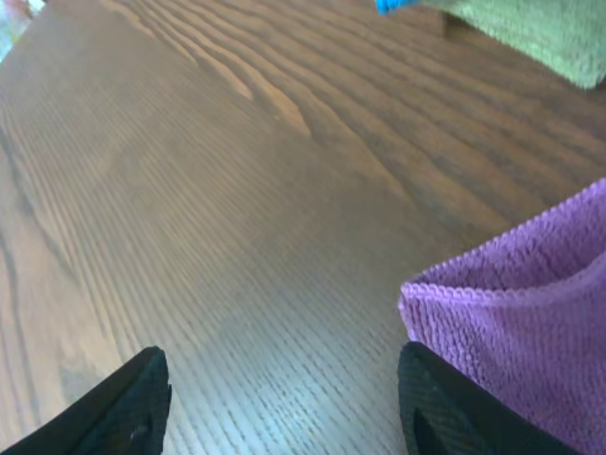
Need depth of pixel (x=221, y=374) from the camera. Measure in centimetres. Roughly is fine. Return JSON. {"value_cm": 21}
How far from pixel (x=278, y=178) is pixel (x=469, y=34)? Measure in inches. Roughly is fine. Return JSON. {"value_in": 5}
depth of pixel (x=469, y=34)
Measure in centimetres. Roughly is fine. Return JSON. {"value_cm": 22}
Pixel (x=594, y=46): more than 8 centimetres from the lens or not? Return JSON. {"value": true}
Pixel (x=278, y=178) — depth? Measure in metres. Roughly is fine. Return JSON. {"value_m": 0.24}
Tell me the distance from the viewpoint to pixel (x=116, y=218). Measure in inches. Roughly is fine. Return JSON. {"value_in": 12}
